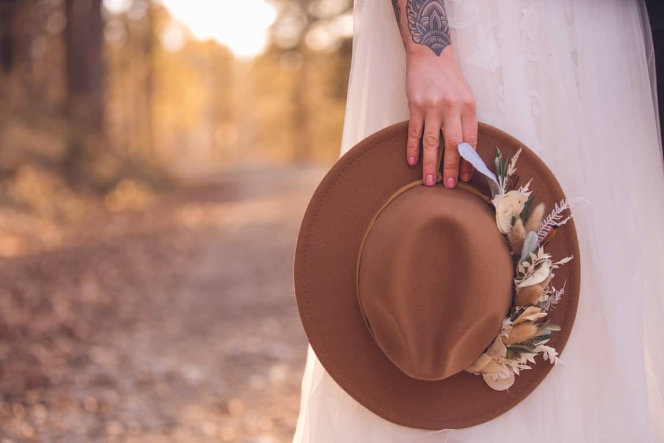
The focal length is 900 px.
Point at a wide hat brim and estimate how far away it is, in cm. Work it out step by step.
Pixel: (342, 305)
Edges: (368, 137), (443, 427)
Size in the image = sqrt((443 - 368)**2 + (427 - 137)**2) = 300 px
Actual size ~ 36.3 cm
Depth = focal length * actual size / size in the image = 900 * 36.3 / 300 = 108.9 cm
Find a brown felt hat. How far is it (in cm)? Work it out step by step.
Pixel: (420, 281)
Edges: (396, 124), (441, 427)
Size in the image = sqrt((441 - 396)**2 + (427 - 124)**2) = 306 px
Actual size ~ 36.8 cm
Depth = focal length * actual size / size in the image = 900 * 36.8 / 306 = 108.2 cm
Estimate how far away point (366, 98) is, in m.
1.17
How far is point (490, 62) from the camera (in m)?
1.12
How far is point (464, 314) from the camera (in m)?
1.02
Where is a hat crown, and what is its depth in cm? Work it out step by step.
Pixel: (435, 280)
Edges: (430, 378), (440, 186)
Size in the image = sqrt((440 - 430)**2 + (378 - 186)**2) = 192 px
Actual size ~ 21.9 cm
Depth = focal length * actual size / size in the image = 900 * 21.9 / 192 = 102.7 cm
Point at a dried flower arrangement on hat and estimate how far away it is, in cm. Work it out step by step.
Pixel: (526, 275)
Edges: (513, 382), (518, 149)
Size in the image = sqrt((518 - 513)**2 + (382 - 149)**2) = 233 px
Actual size ~ 27.2 cm
Depth = focal length * actual size / size in the image = 900 * 27.2 / 233 = 105.1 cm
